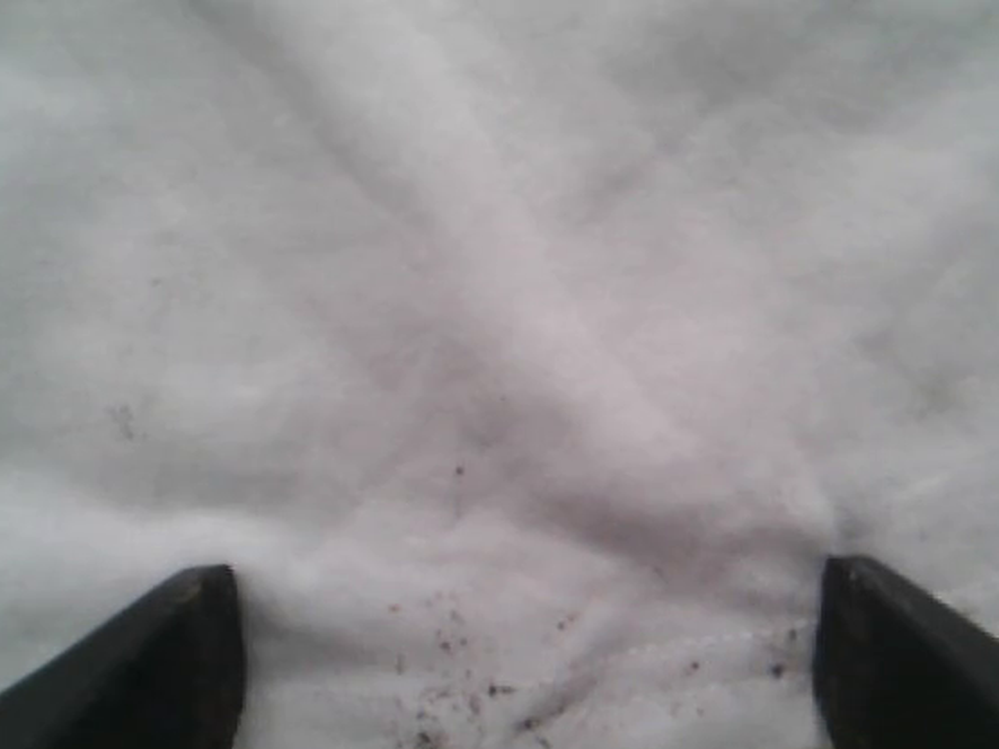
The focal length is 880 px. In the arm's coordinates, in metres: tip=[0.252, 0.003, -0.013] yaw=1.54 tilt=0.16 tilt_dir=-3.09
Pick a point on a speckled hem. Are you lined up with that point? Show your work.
Speckled hem: pixel (525, 672)
Spot straight below the gripper: (533, 623)
Gap right in the picture ≈ -0.001 m
Gap up in the picture ≈ -0.007 m
Picture right, in the arm's axes = (cos(yaw), sin(yaw)) = (cos(1.54), sin(1.54)) = (0.031, 1.000)
Picture up, in the arm's axes = (-sin(yaw), cos(yaw)) = (-1.000, 0.031)
Move = gap right × picture right + gap up × picture up = -0.001 × (0.031, 1.000) + (-0.007) × (-1.000, 0.031) = (0.007, -0.001) m
Goal = tip + move = (0.252, 0.003) + (0.007, -0.001) = (0.259, 0.002) m
Distance to move = √(0.007² + (-0.001)²) = 0.007 m
Lined up (within 0.02 m)? 0.007 < 0.02, so yes
